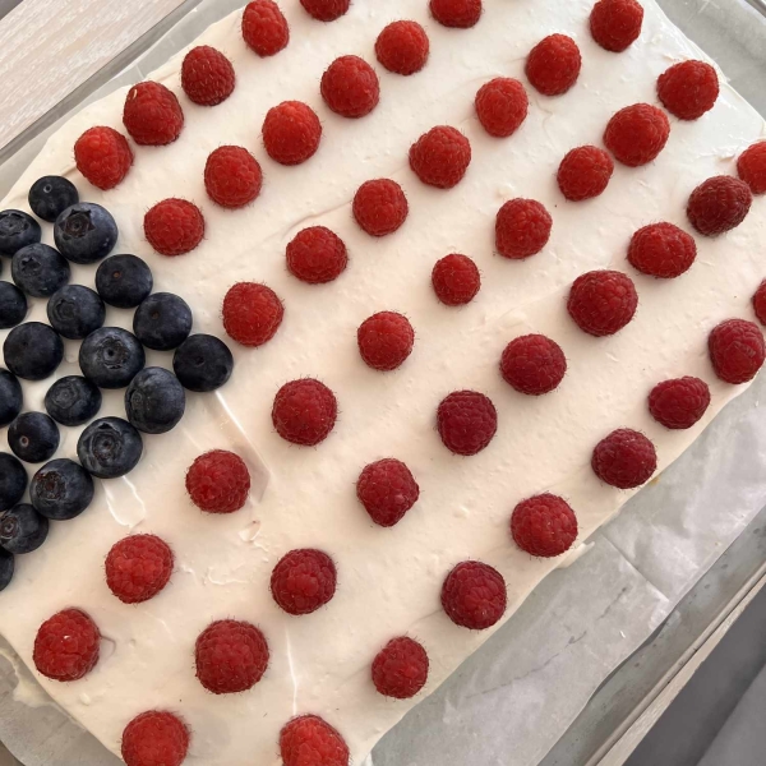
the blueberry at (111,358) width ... 2cm
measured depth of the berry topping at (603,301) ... 30cm
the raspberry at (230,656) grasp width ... 2cm
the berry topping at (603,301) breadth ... 2cm
